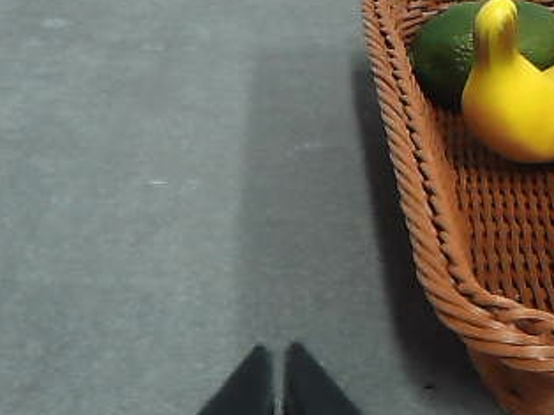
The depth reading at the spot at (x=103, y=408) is 264 millimetres.
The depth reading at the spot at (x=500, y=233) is 334 millimetres.
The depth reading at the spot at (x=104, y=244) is 334 millimetres.
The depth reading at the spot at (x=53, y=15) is 533 millimetres.
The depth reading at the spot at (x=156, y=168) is 382 millimetres.
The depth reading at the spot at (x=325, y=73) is 475 millimetres.
